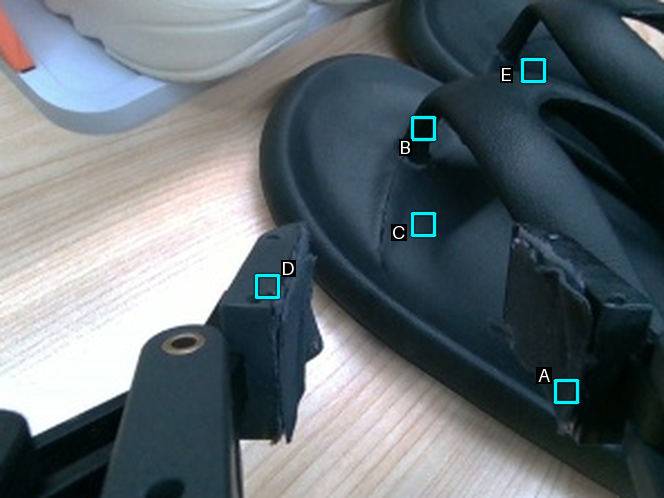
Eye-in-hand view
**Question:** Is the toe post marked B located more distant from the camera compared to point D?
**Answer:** Yes.

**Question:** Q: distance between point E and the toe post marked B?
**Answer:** The segment joining point E and the toe post marked B has a length of 8.2 cm.

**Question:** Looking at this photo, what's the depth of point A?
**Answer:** The estimated depth of point A from the camera is 7.9 cm.

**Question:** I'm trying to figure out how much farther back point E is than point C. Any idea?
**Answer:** With point C set to zero depth, point E sits at 4.2 cm.

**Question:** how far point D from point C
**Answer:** Taking depth into account, point D and point C are 11.2 cm apart.

